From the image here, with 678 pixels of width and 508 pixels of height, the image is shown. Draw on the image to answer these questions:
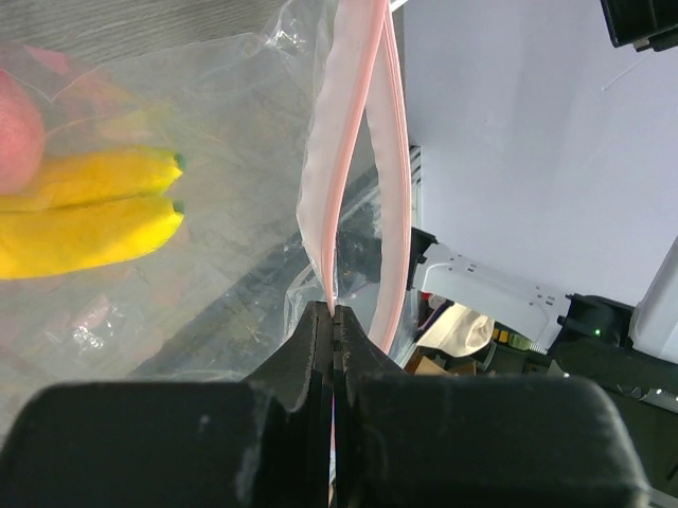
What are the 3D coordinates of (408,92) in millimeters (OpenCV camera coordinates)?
(130, -312, 788)

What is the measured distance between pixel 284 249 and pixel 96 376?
26.4cm

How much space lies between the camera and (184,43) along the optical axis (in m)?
0.364

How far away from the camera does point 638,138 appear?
2.054ft

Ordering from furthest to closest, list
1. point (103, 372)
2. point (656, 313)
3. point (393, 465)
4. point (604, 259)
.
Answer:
point (604, 259)
point (656, 313)
point (103, 372)
point (393, 465)

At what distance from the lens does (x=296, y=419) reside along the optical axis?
4.4 centimetres

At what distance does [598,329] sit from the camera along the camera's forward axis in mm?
474

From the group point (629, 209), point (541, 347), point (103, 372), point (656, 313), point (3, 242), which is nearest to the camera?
point (3, 242)

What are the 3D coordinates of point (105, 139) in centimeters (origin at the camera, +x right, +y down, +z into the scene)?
(-18.6, -9.3, 32.7)

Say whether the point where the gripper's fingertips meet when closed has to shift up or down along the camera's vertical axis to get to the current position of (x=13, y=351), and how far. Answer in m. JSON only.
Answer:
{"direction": "down", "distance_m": 0.054}

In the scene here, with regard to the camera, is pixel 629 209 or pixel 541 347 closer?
pixel 541 347

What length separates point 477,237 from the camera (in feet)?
2.929

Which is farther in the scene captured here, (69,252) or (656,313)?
(656,313)

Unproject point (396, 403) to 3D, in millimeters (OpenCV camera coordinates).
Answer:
(4, 12, 33)

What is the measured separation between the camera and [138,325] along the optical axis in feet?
1.302

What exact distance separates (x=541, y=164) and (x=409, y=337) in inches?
21.51

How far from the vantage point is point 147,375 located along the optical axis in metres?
0.423

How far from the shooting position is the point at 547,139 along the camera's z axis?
69.8cm

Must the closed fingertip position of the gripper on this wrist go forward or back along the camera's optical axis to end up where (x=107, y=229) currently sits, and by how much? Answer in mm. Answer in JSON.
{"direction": "forward", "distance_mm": 99}

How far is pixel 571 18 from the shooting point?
590 mm

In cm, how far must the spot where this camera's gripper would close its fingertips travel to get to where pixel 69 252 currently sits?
19.3

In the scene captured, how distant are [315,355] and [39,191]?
24.9cm

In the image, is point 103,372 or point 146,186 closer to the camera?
point 146,186

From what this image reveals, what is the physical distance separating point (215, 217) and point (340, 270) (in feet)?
0.824

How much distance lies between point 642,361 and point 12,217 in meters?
0.570

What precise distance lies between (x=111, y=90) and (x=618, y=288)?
0.861m

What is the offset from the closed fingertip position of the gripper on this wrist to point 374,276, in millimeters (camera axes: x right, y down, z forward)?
(58, 14, 514)
